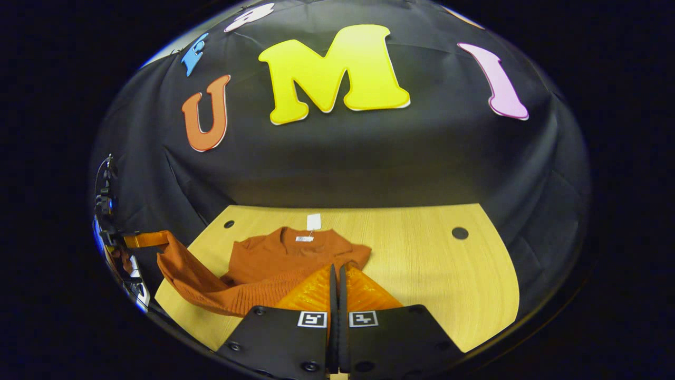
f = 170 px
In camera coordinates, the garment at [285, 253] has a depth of 44.8 cm.
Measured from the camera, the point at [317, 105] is 35.8 cm away.
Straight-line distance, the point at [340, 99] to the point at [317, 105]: 5.9 cm.
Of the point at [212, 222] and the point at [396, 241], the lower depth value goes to the point at [396, 241].
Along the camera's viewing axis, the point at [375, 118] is 35.1 cm out.
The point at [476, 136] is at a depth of 30.4 cm.
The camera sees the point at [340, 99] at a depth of 33.8 cm.
